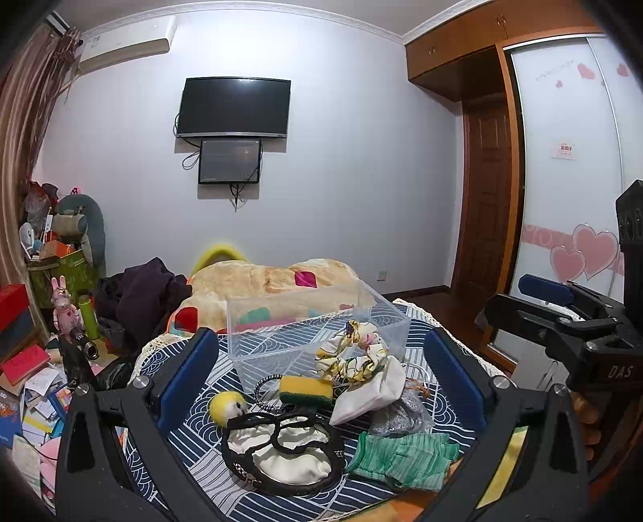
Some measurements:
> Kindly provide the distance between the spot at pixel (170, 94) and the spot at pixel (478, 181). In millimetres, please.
Just about 2625 millimetres.
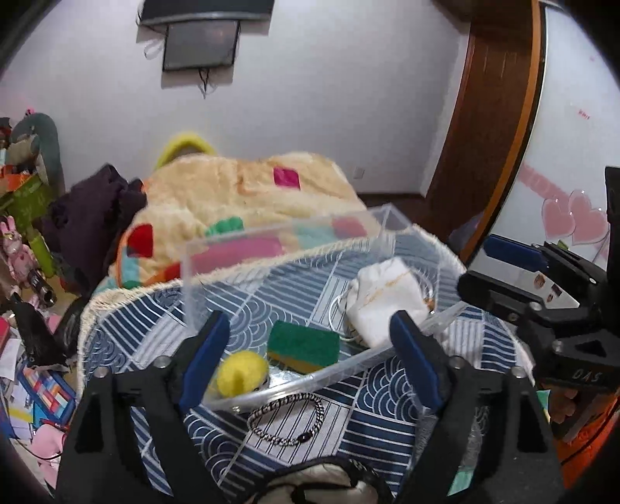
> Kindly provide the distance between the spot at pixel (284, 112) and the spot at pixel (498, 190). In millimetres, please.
Just about 1342 millimetres.
